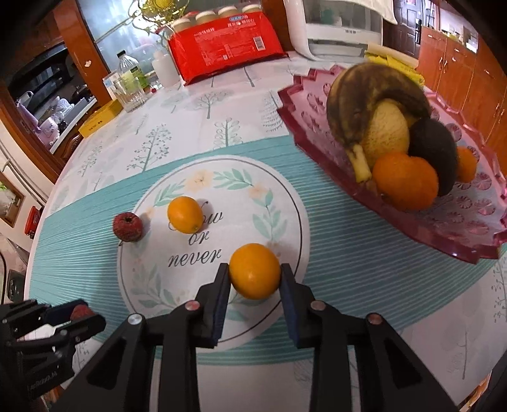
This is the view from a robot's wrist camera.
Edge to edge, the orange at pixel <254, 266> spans 2.9cm.
